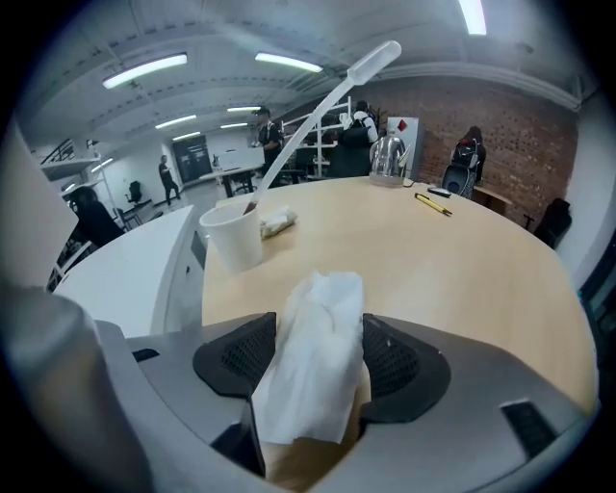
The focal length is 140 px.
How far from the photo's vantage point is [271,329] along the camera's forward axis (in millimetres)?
92

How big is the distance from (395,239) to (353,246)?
0.069 m

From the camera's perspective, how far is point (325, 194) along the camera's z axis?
391 mm

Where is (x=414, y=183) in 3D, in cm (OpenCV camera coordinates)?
(46.5, -29.1, 57.3)

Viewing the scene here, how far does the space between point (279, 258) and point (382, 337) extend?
0.141 m

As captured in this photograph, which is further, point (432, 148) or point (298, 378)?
point (432, 148)

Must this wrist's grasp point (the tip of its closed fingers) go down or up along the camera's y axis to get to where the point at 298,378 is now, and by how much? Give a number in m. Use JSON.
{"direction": "down", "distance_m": 0.030}

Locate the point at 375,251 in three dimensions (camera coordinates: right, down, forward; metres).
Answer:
(0.079, 0.008, 0.180)

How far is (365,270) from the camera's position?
0.155 metres

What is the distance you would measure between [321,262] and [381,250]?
3.18 inches

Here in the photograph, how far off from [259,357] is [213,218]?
0.159m

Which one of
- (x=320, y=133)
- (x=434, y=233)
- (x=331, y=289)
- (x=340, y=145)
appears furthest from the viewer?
(x=320, y=133)

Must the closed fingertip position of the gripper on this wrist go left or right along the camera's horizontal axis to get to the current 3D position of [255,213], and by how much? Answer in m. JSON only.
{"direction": "left", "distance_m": 0.058}

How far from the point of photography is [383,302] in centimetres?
12.1

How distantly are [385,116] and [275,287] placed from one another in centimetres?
350.7

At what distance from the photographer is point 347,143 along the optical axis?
1.004m

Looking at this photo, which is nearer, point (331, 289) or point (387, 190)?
point (331, 289)

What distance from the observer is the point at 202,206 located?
2.929 m

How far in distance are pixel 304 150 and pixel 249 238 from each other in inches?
159.18

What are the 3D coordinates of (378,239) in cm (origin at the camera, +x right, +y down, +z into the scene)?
(9.3, -0.9, 20.3)

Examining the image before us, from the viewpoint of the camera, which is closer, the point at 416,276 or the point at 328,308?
the point at 328,308

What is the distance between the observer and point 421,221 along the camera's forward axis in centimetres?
24.6

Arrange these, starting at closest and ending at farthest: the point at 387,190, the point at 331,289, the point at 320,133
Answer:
the point at 331,289, the point at 387,190, the point at 320,133

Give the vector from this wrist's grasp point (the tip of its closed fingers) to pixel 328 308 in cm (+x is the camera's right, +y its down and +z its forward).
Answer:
(1.8, -0.3, 0.4)

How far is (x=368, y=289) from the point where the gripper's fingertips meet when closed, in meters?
0.066

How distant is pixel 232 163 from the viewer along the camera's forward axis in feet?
5.647

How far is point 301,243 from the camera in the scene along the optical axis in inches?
8.01
